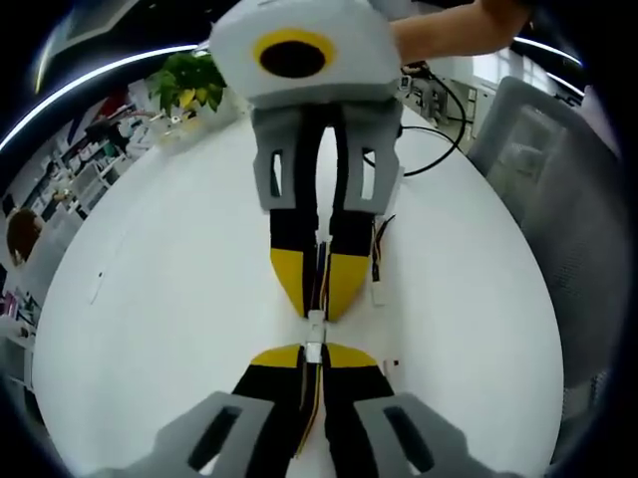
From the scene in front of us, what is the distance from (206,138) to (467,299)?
2.169ft

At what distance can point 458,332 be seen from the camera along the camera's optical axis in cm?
11.2

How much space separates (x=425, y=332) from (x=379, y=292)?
4.4cm

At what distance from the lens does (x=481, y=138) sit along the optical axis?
21.6 cm

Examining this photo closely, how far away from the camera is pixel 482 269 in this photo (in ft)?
0.445

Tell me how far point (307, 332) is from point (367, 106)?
0.438ft

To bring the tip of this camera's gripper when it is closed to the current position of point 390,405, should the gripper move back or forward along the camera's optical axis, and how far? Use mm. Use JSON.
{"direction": "back", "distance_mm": 76}

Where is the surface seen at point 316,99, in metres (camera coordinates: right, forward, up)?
(0.000, 0.086, 0.073)

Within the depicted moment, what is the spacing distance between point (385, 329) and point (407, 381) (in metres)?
0.039

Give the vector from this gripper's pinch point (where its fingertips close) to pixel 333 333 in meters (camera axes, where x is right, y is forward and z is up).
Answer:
(0.013, 0.005, -0.006)

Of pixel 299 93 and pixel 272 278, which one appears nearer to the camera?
pixel 299 93

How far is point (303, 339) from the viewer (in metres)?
0.129

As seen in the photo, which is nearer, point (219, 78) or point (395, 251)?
point (395, 251)

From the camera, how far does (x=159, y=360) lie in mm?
122

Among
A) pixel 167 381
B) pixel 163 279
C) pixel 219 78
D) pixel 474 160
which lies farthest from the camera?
pixel 219 78

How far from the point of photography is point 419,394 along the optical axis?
0.093 meters

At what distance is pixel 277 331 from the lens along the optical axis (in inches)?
5.31

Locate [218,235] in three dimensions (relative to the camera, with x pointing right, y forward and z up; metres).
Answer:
(-0.104, 0.207, 0.011)

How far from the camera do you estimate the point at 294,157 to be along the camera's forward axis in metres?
0.105

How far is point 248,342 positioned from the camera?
0.132m

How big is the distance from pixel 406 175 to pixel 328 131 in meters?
0.191

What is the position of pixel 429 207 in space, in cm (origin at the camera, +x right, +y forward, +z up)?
(11.3, 18.8, 3.9)

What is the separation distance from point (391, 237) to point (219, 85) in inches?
24.78

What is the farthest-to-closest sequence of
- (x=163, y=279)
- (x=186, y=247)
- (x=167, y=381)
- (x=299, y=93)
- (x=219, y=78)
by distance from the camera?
(x=219, y=78)
(x=186, y=247)
(x=163, y=279)
(x=167, y=381)
(x=299, y=93)

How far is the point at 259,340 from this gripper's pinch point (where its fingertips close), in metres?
0.040

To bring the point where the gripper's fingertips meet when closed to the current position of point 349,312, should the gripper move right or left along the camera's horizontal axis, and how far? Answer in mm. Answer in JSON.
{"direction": "right", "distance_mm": 25}

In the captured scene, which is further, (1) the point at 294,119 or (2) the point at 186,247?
(2) the point at 186,247
